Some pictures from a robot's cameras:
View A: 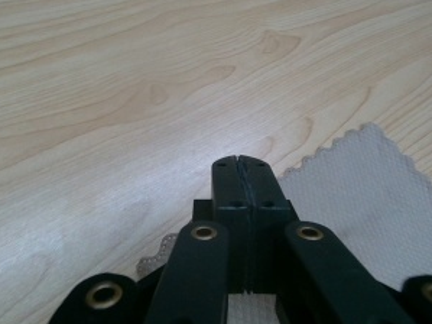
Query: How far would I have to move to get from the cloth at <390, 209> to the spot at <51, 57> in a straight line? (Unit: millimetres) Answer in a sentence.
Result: The distance separating the cloth at <390, 209> and the spot at <51, 57> is roughly 222 mm.
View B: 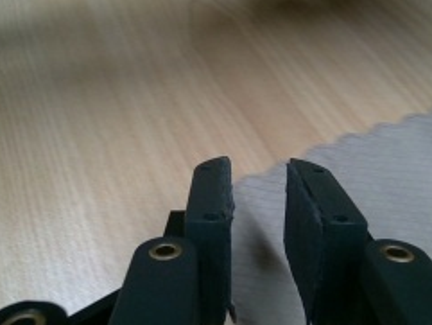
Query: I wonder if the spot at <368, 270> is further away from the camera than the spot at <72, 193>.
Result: no
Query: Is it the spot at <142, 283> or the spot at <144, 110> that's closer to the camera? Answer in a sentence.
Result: Of the spot at <142, 283> and the spot at <144, 110>, the one in front from the camera's view is the spot at <142, 283>.
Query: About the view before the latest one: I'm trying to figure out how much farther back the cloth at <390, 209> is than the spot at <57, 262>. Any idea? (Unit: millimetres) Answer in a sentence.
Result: The additional distance from the camera to the cloth at <390, 209>, beyond the spot at <57, 262>, is 52 mm.
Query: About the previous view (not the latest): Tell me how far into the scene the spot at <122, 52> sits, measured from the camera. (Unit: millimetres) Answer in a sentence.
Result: The z-distance from the camera to the spot at <122, 52> is 199 mm.
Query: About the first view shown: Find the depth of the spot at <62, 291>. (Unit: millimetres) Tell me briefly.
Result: The spot at <62, 291> is at a depth of 130 mm.
